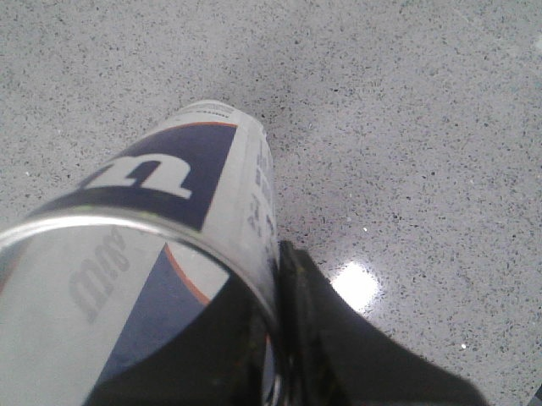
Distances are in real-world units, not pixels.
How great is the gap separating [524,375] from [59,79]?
15.91 inches

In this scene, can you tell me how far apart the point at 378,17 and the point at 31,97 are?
0.920 ft

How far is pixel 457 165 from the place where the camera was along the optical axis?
31.6 centimetres

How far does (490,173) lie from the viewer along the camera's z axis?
0.314m

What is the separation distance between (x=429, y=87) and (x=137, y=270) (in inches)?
10.55

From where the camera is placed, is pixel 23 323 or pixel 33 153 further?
pixel 33 153

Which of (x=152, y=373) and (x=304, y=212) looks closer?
(x=152, y=373)

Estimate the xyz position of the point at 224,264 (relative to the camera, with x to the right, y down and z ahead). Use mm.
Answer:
(-10, 17, 89)

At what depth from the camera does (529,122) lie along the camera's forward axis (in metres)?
0.323

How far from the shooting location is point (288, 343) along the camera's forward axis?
0.093m

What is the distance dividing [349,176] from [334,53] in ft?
0.330

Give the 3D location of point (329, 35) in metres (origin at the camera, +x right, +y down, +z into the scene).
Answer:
(0.047, -0.119, 0.335)

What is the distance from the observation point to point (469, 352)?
0.291 meters

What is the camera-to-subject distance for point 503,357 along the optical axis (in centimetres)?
29.1

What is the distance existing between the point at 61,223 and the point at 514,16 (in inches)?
14.93

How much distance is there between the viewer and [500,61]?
0.332 m

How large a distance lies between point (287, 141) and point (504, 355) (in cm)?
21.5

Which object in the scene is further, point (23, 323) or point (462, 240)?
point (462, 240)

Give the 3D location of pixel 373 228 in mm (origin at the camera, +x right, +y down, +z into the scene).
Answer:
(75, 33, 306)

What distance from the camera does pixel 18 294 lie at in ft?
0.385

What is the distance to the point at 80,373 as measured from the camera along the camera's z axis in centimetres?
12.6

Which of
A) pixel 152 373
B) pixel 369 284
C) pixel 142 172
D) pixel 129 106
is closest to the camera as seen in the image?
pixel 152 373

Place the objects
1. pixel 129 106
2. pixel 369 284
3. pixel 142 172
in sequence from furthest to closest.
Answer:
pixel 129 106 → pixel 369 284 → pixel 142 172
